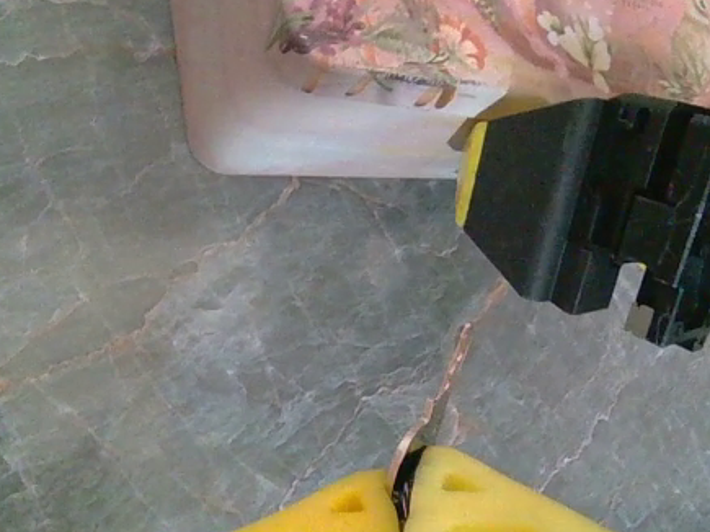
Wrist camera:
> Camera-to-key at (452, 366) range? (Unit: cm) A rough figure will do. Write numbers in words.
Twenty-seven centimetres
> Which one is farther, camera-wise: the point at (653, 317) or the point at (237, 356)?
The point at (237, 356)
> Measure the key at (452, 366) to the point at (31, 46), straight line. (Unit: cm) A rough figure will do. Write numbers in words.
Nineteen centimetres
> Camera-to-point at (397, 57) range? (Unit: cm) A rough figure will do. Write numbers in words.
Seventeen centimetres
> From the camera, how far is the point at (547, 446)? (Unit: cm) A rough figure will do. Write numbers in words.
Twenty-eight centimetres
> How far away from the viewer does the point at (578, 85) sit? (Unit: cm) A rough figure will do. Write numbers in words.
Twenty-two centimetres
